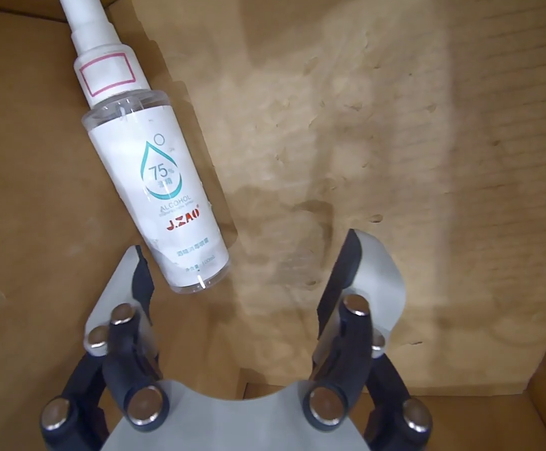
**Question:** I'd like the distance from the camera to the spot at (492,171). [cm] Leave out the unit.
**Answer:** 11.1

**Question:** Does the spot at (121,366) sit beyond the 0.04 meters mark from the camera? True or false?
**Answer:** true

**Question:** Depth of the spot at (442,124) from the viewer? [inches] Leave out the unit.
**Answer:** 4.2

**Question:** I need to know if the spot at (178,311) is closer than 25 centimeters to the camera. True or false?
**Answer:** true

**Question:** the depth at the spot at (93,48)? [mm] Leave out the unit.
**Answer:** 94

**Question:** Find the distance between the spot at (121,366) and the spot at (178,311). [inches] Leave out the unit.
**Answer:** 3.9

